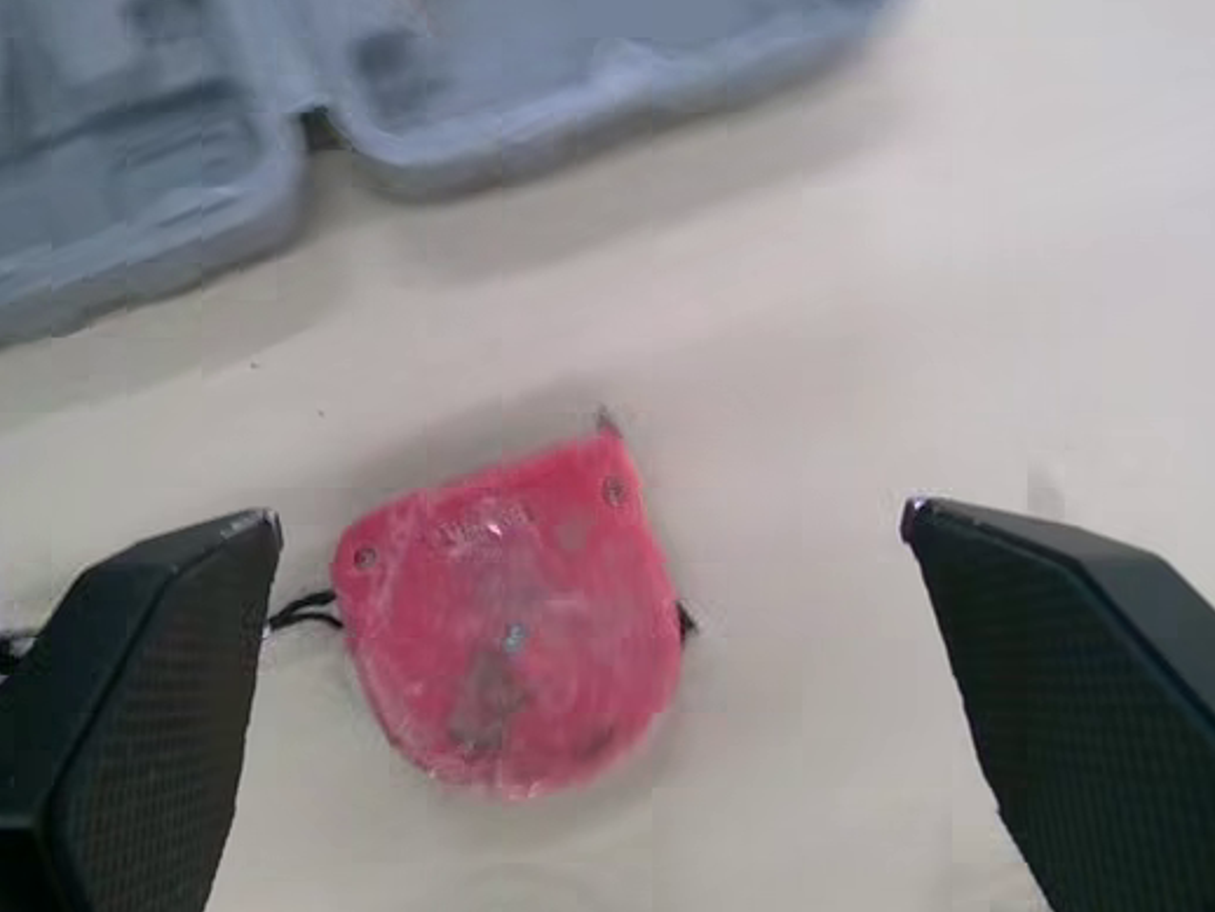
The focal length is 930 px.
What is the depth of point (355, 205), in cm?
18.5
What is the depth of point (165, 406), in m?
0.18
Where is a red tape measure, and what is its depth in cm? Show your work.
Location: (507, 622)
Endpoints: (365, 690), (667, 566)
Size in the image = sqrt((667 - 365)^2 + (690 - 566)^2) = 326 px
Actual size ≈ 5.6 cm
Distance from the camera = focal length * actual size / size in the image = 930 * 5.6 / 326 = 16.0 cm
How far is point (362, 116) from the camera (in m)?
0.17
